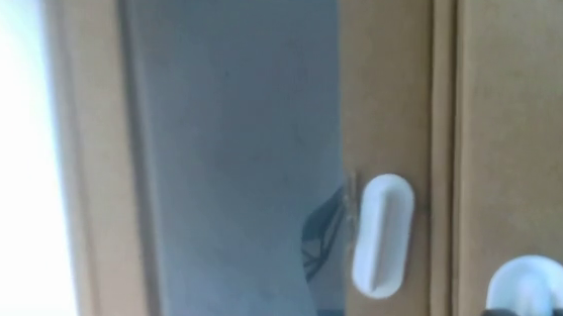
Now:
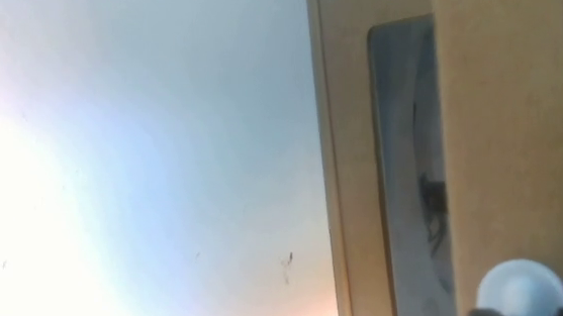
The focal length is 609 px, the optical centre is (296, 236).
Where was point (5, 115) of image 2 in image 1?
out of view
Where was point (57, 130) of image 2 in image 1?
out of view
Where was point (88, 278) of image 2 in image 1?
out of view
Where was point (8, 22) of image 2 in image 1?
out of view
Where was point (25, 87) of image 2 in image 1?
out of view
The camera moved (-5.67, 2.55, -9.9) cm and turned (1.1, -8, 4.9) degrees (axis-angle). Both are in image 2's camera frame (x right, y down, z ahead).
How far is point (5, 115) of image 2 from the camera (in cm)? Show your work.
In image 1: out of view, so can't triangulate
Estimated depth ≈ 17.3 cm
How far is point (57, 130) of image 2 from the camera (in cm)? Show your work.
In image 1: out of view, so can't triangulate
Estimated depth ≈ 18.7 cm
